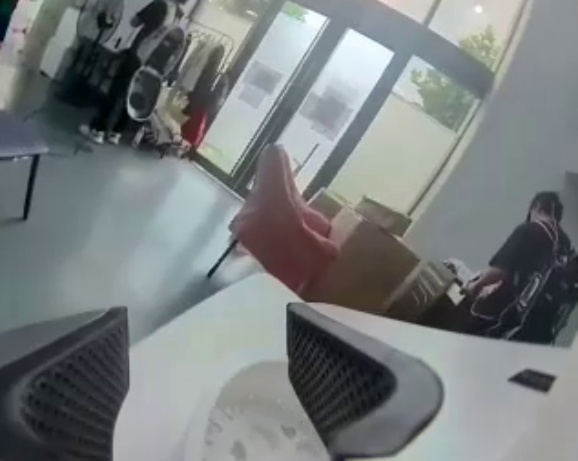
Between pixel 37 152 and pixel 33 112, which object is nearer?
pixel 37 152

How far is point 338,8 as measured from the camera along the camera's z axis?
2462mm

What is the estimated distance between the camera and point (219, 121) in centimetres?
298.5

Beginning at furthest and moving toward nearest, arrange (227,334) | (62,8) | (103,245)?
(62,8) → (103,245) → (227,334)

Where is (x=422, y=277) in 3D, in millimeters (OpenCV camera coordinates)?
(1119, 414, 2375)

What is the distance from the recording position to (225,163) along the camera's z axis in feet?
10.134

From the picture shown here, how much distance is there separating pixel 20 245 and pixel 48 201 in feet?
1.314

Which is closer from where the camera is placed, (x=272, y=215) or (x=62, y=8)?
(x=272, y=215)

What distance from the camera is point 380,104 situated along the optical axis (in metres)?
2.737

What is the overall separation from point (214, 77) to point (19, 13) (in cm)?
396.1

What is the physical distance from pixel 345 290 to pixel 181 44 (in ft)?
7.590

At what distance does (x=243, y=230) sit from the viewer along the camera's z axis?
5.182 ft

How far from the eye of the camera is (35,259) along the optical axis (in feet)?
2.817

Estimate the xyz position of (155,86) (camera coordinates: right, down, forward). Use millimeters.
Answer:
(-1072, -1199, 1887)

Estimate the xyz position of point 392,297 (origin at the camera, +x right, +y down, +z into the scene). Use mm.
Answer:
(950, 620, 2599)

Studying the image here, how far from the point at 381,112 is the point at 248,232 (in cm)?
211.1

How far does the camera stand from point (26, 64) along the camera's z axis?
7.118ft

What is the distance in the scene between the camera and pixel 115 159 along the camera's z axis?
195.9 centimetres

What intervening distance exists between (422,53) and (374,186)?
58.75 inches

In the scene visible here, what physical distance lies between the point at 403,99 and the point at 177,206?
8.222ft

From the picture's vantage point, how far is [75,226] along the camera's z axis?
3.818 ft

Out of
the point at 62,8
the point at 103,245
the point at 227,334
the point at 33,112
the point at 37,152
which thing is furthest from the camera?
the point at 62,8
